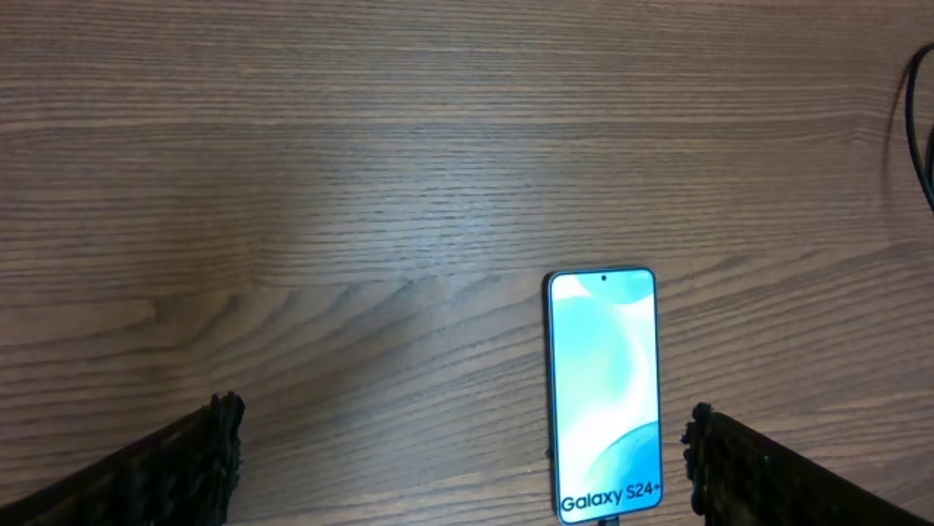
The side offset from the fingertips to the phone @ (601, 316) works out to 8.4 cm to the right.
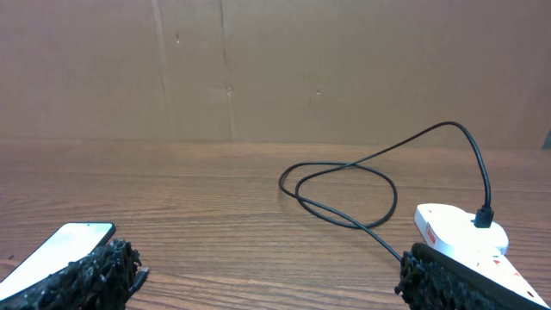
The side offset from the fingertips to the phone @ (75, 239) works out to 25.7 cm to the left.
